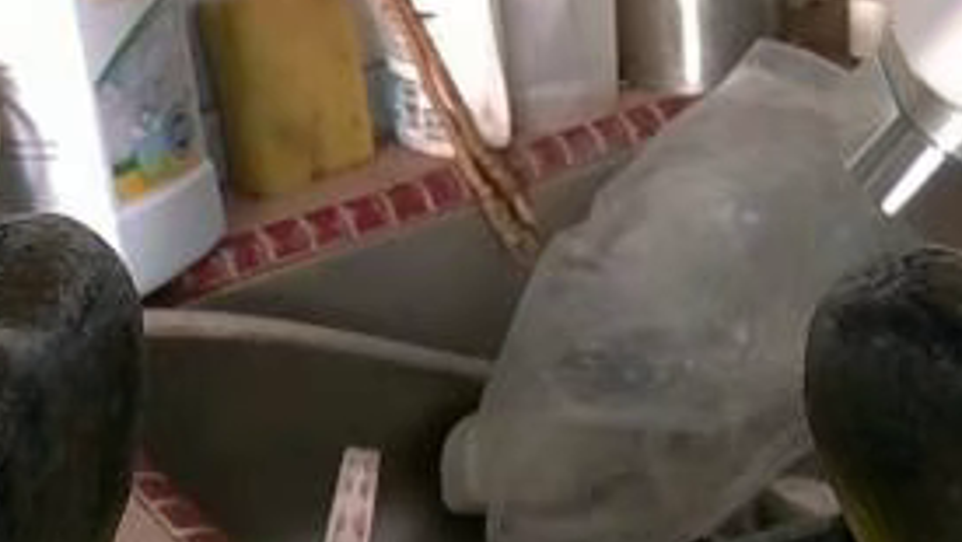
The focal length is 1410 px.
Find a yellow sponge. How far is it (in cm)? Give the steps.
Position in the image: (278, 36)
Endpoints: (219, 96), (359, 69)
Apparent size = √((359 - 219)² + (96 - 69)²) = 143 px
Real size ≈ 6.6 cm
Distance from the camera = focal length × real size / apparent size = 1410 × 6.6 / 143 = 65.1 cm
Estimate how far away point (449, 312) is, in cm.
61.5
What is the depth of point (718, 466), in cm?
51.0
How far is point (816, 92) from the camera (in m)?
0.571
